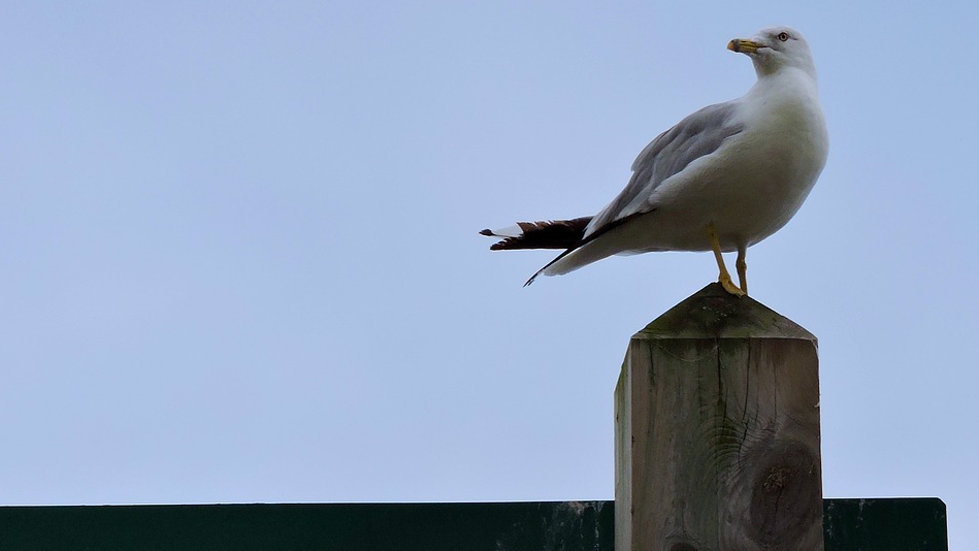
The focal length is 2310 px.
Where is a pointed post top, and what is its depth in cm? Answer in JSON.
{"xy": [722, 319], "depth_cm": 227.2}
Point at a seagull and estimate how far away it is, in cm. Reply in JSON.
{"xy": [706, 175], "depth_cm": 273.7}
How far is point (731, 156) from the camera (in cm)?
273.4
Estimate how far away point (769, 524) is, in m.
2.24
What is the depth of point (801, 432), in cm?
225.2
